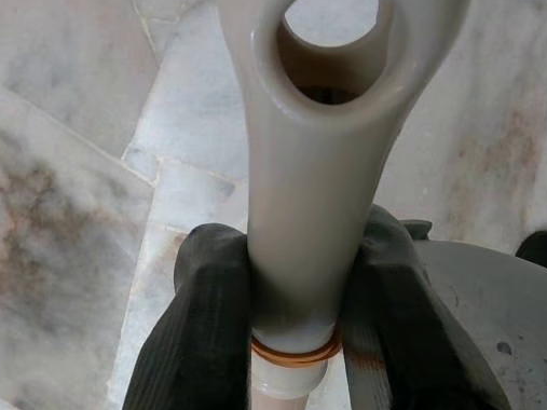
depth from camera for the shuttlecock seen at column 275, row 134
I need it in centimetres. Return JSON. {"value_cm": null}
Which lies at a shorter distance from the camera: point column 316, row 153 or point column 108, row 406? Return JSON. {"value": "point column 316, row 153"}
